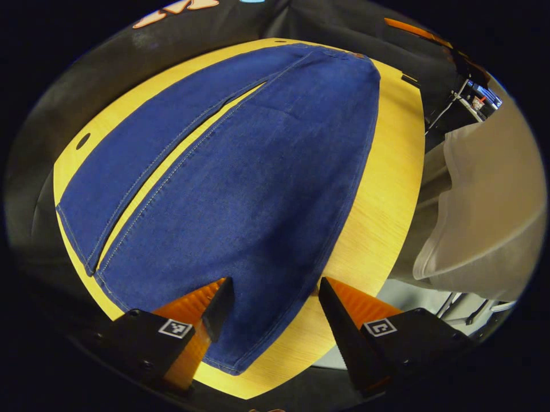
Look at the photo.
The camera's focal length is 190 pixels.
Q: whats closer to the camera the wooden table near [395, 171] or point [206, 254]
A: point [206, 254]
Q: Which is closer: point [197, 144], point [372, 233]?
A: point [372, 233]
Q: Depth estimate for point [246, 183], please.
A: 6.3 inches
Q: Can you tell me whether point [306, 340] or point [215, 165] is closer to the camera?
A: point [306, 340]
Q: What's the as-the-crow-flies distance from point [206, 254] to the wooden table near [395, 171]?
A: 8.5 inches
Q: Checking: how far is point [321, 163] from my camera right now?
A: 6.7 inches
